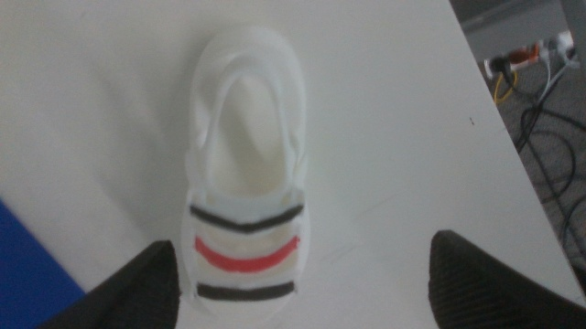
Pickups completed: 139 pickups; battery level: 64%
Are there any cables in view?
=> Yes, on the right
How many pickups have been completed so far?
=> So far, 139 pickups have been completed.
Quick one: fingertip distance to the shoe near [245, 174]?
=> 7.4 cm
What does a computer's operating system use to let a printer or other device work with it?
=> A device driver
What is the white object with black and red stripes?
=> A slip-on shoe
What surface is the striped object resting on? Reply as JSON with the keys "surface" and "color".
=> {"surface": "tabletop", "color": "white"}
